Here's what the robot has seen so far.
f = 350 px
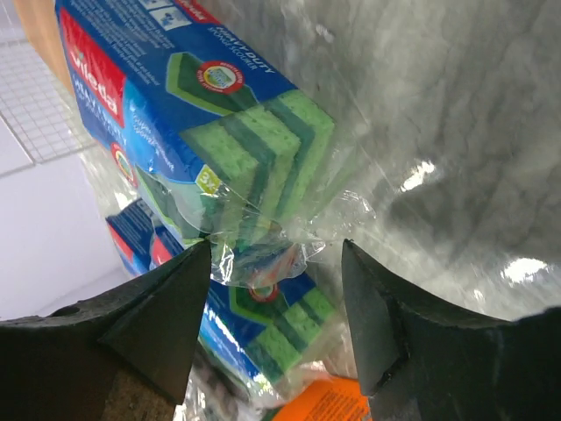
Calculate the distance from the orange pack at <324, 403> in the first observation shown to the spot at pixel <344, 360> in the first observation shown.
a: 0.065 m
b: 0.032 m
b: 0.032 m
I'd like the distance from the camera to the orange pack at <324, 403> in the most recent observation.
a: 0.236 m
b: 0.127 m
a: 0.236 m
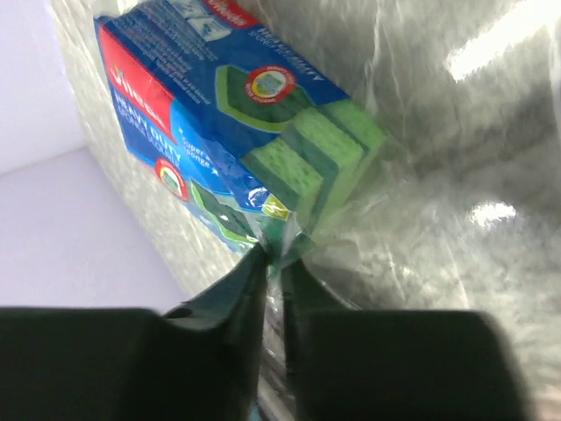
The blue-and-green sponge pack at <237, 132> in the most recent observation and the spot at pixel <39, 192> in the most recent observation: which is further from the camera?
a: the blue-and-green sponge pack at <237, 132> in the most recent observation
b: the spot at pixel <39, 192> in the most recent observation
b: the spot at pixel <39, 192> in the most recent observation
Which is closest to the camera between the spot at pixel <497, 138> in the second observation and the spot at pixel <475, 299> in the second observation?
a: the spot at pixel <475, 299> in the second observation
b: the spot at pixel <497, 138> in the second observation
b: the spot at pixel <497, 138> in the second observation
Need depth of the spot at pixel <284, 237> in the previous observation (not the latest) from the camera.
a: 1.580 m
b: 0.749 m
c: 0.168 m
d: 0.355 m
c: 0.168 m
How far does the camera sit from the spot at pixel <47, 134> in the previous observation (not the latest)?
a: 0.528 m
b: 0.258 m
a: 0.528 m
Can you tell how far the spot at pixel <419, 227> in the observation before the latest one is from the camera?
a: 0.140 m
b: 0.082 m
a: 0.140 m
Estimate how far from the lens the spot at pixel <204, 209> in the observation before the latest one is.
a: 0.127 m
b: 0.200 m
a: 0.127 m
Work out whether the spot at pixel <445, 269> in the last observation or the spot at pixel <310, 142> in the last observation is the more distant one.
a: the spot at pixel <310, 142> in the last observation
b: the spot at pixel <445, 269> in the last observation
b: the spot at pixel <445, 269> in the last observation
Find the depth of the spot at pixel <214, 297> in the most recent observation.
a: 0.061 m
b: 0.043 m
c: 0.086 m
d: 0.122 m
c: 0.086 m
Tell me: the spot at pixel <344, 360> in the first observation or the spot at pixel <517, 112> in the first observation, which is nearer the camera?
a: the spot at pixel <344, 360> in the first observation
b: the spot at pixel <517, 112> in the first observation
b: the spot at pixel <517, 112> in the first observation
